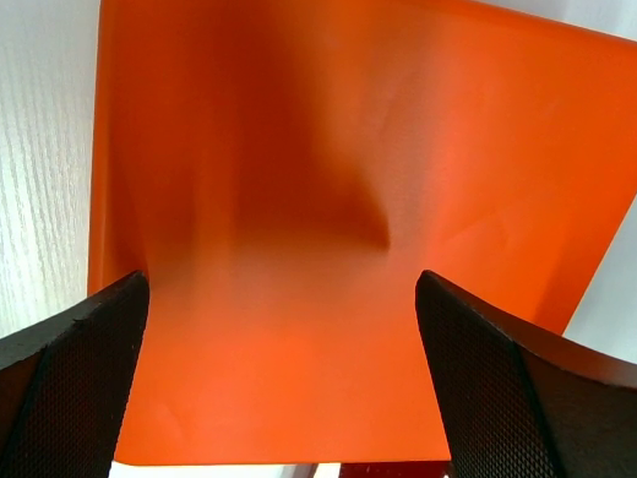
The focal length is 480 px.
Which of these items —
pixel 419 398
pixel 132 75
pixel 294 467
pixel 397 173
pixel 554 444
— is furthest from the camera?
pixel 294 467

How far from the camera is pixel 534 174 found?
162 millimetres

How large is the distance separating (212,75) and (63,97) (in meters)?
0.085

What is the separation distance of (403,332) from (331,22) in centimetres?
11.1

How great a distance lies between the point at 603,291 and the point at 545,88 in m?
0.183

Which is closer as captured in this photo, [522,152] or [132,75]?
[132,75]

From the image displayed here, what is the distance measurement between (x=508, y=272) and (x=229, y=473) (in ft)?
0.669

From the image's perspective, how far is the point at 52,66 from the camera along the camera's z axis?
0.171 meters

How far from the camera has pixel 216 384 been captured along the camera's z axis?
0.574 ft

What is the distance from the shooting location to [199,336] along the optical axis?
164 millimetres

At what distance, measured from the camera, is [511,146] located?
0.510ft

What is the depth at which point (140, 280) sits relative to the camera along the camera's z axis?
0.139 metres

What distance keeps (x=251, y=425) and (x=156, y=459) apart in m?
0.039

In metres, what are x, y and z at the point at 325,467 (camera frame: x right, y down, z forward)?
(0.004, 0.139, 0.295)

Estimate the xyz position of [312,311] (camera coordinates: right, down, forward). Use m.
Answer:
(-0.002, 0.025, 0.169)

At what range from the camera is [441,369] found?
0.424 ft

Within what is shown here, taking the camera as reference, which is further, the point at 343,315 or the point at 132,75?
the point at 343,315

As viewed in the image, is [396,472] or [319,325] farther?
[396,472]

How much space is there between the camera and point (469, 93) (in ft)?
0.478

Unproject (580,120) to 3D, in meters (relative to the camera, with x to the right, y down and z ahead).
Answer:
(0.083, -0.038, 0.156)

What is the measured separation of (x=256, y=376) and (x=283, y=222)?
0.063 m

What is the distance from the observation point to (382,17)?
5.16 inches

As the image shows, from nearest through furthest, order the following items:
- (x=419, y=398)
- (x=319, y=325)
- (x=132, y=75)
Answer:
(x=132, y=75) < (x=319, y=325) < (x=419, y=398)
